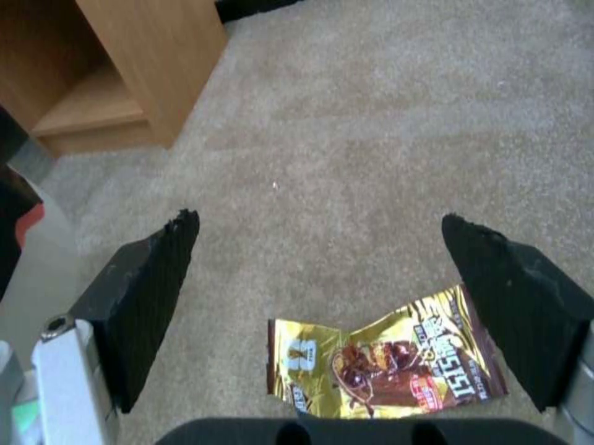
- The gold-brown snack wrapper at (x=383, y=365) or the spot at (x=203, y=355), which one's closer?
- The gold-brown snack wrapper at (x=383, y=365) is closer.
- Tell me the distance from the viewpoint to the spot at (x=441, y=340). I need it in inches.
- Somewhere near 11.0 in.
- Find which of the spot at (x=224, y=130) and the spot at (x=375, y=202) lies farther from the camera.
- The spot at (x=224, y=130) lies farther out.
- Estimate the distance from the camera to the spot at (x=530, y=342). I need it in inches.
- 3.2 in from the camera.
- From this vantage point, how far off is the spot at (x=75, y=334) (inches)?
- Roughly 2.6 in from the viewpoint.
- What's the range from the camera to the spot at (x=573, y=292) (inches)?
- The camera is 3.0 in from the spot at (x=573, y=292).
- How far is the spot at (x=441, y=340) from the gold-brown snack wrapper at (x=383, y=365) (inches)?
- About 2.2 in, straight-line.
